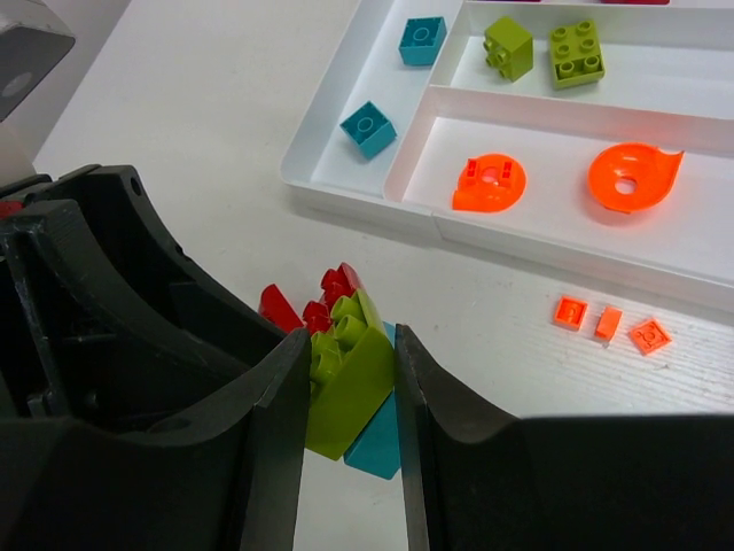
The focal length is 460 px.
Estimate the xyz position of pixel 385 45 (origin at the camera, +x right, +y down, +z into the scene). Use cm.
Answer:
(1.5, -21.1, 40.8)

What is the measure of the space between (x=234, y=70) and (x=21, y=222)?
0.422m

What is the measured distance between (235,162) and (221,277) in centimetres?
11.7

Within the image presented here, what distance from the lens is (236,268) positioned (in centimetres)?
38.9

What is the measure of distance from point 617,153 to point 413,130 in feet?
0.448

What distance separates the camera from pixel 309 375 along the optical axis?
0.120m

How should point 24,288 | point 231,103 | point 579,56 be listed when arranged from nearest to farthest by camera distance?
point 24,288, point 579,56, point 231,103

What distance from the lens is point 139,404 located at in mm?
150

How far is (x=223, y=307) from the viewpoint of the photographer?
0.190 meters

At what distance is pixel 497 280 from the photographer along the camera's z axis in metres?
0.308

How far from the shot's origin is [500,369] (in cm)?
28.9

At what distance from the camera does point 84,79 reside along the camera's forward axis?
22.60 inches

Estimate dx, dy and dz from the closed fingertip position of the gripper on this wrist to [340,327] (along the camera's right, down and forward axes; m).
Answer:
(-0.004, -0.004, -0.004)

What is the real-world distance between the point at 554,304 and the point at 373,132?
0.190 m

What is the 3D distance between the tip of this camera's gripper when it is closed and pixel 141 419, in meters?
0.077

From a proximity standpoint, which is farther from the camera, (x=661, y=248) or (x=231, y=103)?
(x=231, y=103)

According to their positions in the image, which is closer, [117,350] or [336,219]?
[117,350]

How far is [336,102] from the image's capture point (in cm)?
38.8

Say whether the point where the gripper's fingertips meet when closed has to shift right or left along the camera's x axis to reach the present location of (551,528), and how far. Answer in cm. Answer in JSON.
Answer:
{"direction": "right", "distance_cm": 1.7}

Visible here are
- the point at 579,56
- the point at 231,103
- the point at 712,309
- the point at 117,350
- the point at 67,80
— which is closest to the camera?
the point at 117,350

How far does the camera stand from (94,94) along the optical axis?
1.824 feet

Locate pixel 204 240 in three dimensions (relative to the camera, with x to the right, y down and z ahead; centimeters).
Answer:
(-15.0, -3.5, 41.2)

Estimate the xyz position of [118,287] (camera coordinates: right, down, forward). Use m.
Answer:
(-0.077, 0.003, 0.138)

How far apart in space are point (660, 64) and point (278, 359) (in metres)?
0.345

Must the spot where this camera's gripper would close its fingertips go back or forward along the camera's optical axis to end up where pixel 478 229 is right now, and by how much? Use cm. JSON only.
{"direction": "forward", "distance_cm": 13.7}

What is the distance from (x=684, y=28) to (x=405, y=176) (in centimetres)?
20.9

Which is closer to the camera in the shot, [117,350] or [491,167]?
[117,350]
